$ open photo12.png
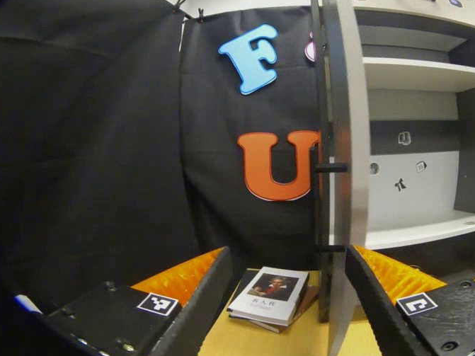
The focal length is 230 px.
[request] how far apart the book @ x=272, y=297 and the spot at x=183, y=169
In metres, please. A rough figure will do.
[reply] 0.65 metres
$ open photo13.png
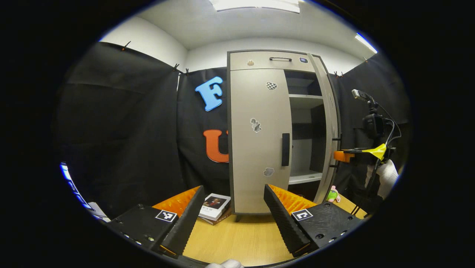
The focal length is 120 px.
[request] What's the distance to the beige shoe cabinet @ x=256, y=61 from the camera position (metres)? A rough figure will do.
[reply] 0.46 metres
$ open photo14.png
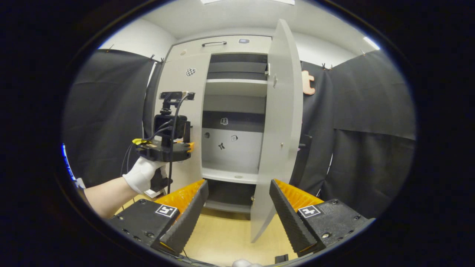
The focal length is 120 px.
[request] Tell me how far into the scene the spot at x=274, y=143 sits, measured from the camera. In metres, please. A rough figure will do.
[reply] 0.26 metres
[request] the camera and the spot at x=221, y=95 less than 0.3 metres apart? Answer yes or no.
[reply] no
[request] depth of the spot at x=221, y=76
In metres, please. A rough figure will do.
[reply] 0.68 metres
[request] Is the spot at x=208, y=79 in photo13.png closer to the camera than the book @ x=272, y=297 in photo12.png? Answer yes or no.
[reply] no
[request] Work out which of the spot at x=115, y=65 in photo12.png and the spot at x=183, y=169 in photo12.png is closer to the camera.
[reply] the spot at x=115, y=65 in photo12.png
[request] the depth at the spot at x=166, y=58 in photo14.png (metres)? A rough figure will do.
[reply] 0.40 metres
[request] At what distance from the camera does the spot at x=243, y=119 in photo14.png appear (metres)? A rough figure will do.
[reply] 0.75 metres
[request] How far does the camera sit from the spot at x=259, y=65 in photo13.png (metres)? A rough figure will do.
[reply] 0.46 metres
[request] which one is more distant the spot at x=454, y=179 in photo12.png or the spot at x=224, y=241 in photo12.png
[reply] the spot at x=224, y=241 in photo12.png
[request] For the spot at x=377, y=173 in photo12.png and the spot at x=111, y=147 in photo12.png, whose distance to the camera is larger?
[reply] the spot at x=111, y=147 in photo12.png
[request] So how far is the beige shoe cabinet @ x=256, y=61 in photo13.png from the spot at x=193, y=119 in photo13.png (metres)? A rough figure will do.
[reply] 0.75 metres
